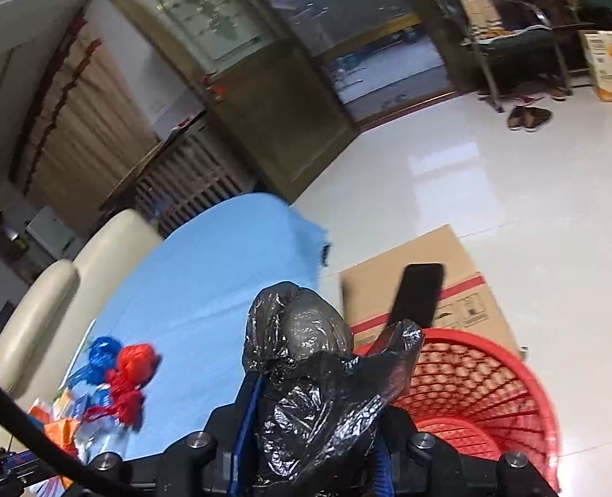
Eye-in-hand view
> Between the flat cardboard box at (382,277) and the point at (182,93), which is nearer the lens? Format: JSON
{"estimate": "flat cardboard box at (382,277)"}
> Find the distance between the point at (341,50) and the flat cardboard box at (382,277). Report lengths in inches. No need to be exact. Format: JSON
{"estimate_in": 92}
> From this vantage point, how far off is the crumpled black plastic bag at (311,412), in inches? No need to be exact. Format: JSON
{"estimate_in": 3}
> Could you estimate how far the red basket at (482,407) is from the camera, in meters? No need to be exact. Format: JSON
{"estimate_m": 0.24}
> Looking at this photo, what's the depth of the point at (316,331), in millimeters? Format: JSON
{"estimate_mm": 111}
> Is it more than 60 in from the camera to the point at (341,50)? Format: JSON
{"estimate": true}
